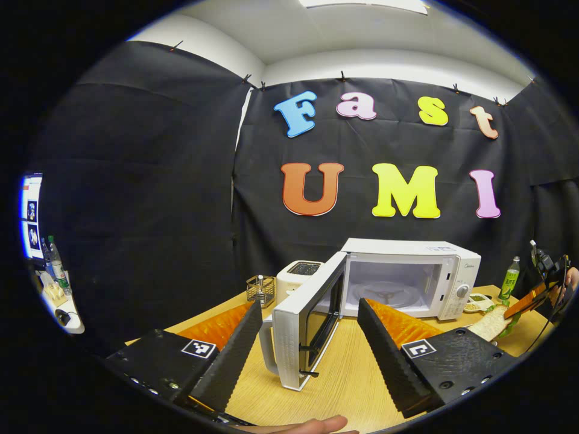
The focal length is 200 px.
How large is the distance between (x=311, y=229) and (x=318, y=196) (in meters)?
0.180

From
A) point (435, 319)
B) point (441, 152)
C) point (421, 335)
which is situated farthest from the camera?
point (441, 152)

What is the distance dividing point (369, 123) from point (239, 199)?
80.2 cm

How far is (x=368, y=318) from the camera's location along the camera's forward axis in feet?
0.362

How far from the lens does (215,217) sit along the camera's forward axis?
2.913 feet

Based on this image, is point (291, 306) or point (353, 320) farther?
point (353, 320)

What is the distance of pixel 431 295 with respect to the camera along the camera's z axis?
0.377 metres

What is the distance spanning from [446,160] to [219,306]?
116.7cm

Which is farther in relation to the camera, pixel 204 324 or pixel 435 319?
pixel 435 319

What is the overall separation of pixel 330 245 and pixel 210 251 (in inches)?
22.52

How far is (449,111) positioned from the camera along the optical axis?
0.634 metres

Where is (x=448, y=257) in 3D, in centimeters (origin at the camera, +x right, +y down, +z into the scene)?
(38.5, 11.3, 34.5)

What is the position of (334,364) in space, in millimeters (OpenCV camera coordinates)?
(75, 332, 267)

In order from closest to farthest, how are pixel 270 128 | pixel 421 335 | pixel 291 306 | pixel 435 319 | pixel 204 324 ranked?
pixel 421 335, pixel 204 324, pixel 291 306, pixel 435 319, pixel 270 128

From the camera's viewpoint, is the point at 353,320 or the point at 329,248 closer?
the point at 353,320

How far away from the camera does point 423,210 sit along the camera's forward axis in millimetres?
717

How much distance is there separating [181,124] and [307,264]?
0.878 meters

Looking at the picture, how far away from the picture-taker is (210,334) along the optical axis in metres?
0.086

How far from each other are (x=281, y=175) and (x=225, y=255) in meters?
0.534

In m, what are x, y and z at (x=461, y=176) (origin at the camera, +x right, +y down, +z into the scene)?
(0.812, -0.229, 0.629)

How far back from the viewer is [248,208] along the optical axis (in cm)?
95.5

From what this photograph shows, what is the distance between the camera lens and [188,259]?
77.3 cm

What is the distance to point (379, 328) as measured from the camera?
8.8 centimetres
